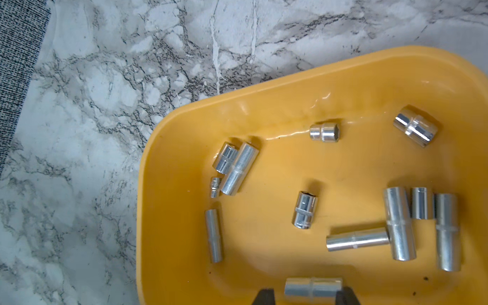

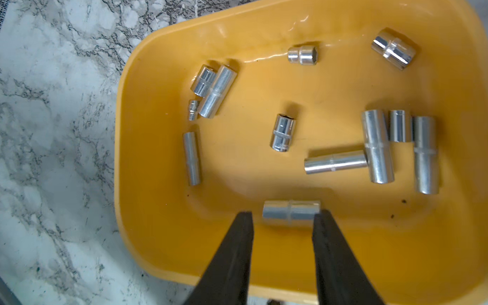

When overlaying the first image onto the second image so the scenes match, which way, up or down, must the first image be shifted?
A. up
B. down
A
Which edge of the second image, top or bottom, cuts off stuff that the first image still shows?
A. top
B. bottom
A
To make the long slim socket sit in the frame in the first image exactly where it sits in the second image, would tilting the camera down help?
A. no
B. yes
B
